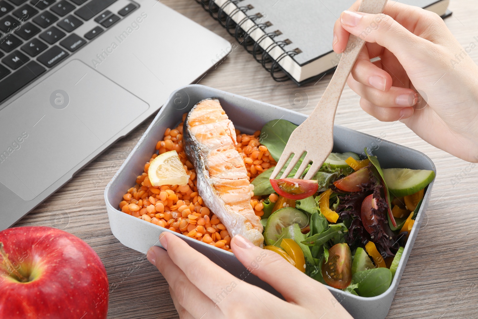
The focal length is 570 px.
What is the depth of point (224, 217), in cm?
38.8
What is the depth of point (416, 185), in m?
0.371
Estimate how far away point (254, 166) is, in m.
0.415
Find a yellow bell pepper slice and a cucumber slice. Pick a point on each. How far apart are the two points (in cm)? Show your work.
Yellow bell pepper slice: pixel (326, 207), depth ~ 38.4 cm
Cucumber slice: pixel (407, 180), depth ~ 37.9 cm
Offset in the image plane ~ 5.6 cm
Depth offset = 38.4 - 37.9 = 0.5 cm
Straight-line distance = sqrt(offset in the image plane**2 + depth offset**2) = sqrt(5.6**2 + 0.5**2) = 5.6 cm
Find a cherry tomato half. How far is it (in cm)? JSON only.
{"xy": [295, 187], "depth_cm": 38.4}
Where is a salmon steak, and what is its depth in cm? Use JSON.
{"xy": [220, 169], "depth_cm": 40.4}
